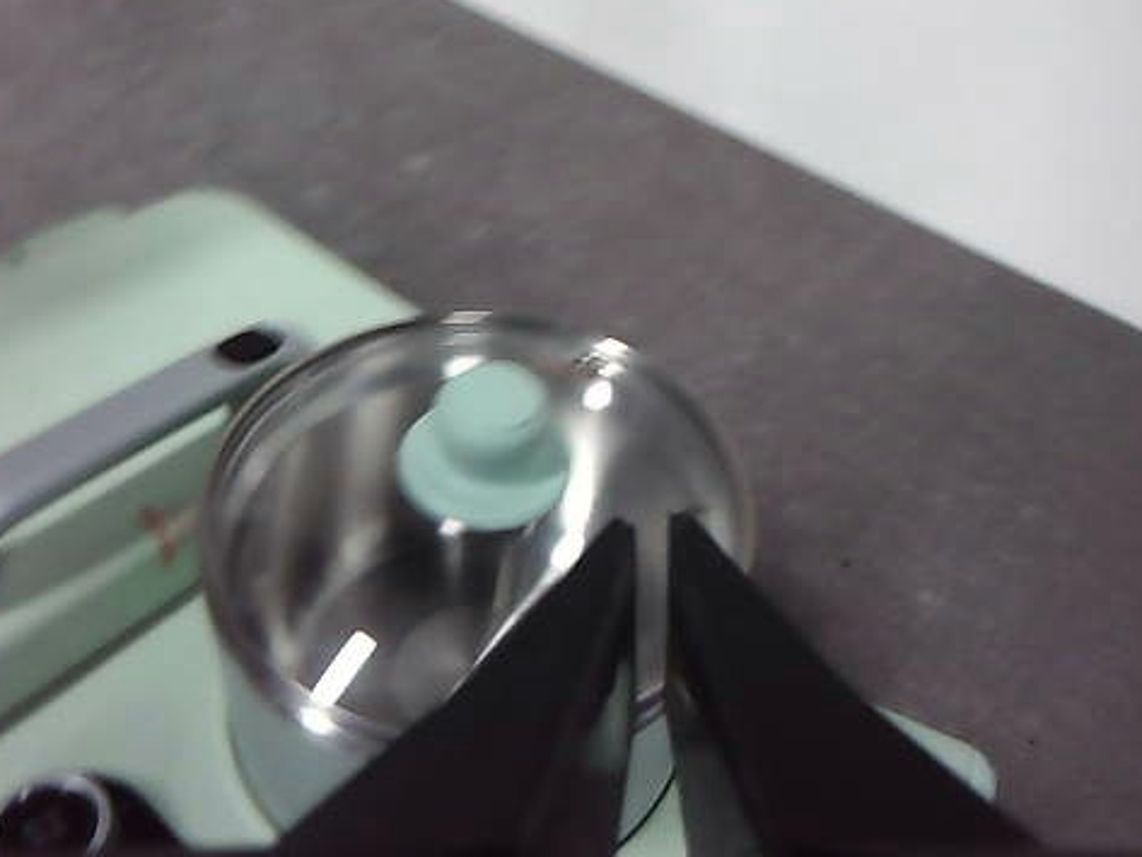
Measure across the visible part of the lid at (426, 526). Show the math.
Physical span ~ 15.7 cm
Endpoints: (202, 548), (748, 496)
Span in pixels = sqrt((748 - 202)**2 + (548 - 496)**2) = 548 px
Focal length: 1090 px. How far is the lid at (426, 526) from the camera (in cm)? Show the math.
Depth = focal length * physical span / span in pixels = 1090 * 15.7 / 548 = 31.2 cm
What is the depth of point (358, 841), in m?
0.067
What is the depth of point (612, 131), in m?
0.782
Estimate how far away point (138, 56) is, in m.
0.762
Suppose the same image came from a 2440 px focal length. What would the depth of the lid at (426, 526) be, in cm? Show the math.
Depth = focal length * physical span / span in pixels = 2440 * 15.7 / 548 = 69.9 cm
